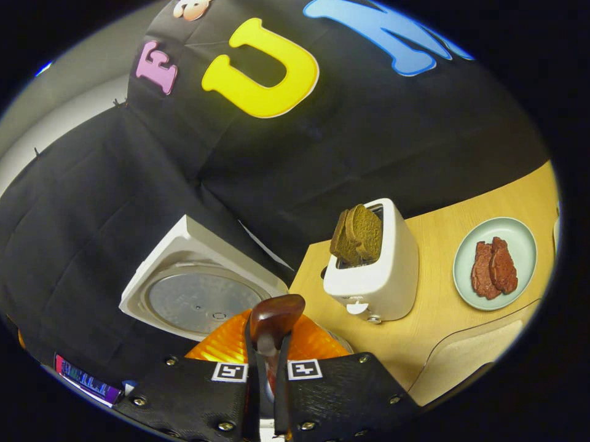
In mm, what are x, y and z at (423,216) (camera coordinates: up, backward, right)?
(16, -448, 346)

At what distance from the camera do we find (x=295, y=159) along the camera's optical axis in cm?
47.0

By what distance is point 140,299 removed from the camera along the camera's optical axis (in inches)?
7.72

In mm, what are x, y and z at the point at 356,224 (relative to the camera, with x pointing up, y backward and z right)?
(-7, -304, 99)

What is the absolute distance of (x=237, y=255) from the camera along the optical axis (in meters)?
0.214

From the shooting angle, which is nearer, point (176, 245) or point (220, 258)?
point (176, 245)

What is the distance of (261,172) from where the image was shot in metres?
0.546

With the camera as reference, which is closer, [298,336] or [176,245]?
[298,336]

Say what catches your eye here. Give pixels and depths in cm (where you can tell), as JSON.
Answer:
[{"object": "wooden table", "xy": [435, 319]}, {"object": "pale green plate", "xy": [521, 230]}, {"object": "white toaster", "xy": [380, 270], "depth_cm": 25.3}, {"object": "wooden spoon", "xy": [272, 319], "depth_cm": 8.7}]

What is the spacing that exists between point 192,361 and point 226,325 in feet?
0.152

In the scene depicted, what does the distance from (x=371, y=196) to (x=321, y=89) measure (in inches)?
11.97

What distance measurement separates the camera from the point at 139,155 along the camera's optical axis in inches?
24.61

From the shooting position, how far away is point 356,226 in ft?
0.992

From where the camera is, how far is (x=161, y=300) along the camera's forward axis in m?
0.208

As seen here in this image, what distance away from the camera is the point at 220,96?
39.4cm

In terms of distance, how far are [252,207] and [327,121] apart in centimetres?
39.7

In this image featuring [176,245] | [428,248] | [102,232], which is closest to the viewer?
[176,245]
